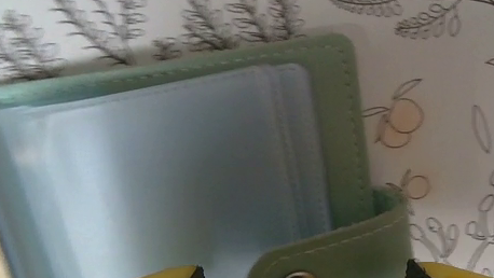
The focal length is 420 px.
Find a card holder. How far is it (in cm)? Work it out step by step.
Pixel: (220, 162)
Opposite edges: (8, 262), (400, 201)
Span in pixels = √((400 − 8)² + (262 − 201)²) = 397 px
True span ≈ 10.0 cm
Depth = focal length × true span ÷ span in pixels = 420 × 10.0 ÷ 397 = 10.6 cm
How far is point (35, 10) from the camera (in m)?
0.095
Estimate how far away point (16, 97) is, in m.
0.097
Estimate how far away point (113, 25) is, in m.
0.097
